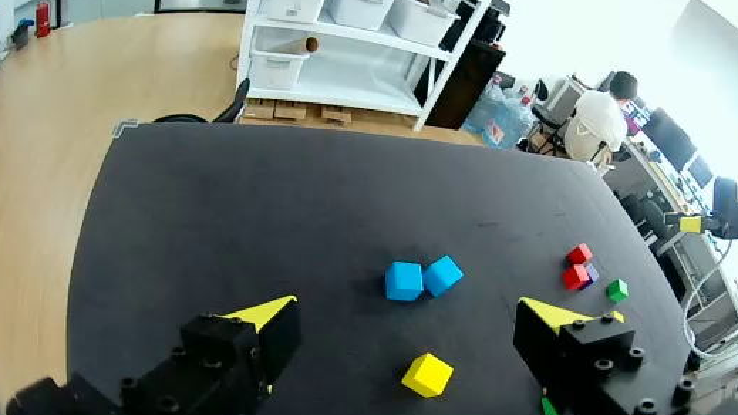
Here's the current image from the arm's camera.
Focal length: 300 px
### right or left: where does the blue cube at (403, 275) have to go to get to the red cube at (573, 277)?
Right

### Toward the blue cube at (403, 275): does the small green cube at (617, 292) go closer to the camera or farther from the camera?
Closer

### On the screen, to get to the yellow cube at (428, 374), which vertical direction does the red cube at (573, 277) need to take?
Down

### Does the yellow cube at (428, 374) have to move farther from or closer to the camera to get to the small green cube at (617, 292)?
Farther

### To get to the small green cube at (617, 292) in this view, which way must the yellow cube at (428, 374) slide, left or right?
Right

### The yellow cube at (428, 374) is fixed. To meet it, should the red cube at (573, 277) go farther from the camera or closer to the camera? Reply with one of those two words.
Closer

### As seen in the frame, should the blue cube at (403, 275) be carried up or down to reach the yellow cube at (428, 374)?
Down

### Compared with 8 cm, is the blue cube at (403, 275) wider? (yes/no)
No

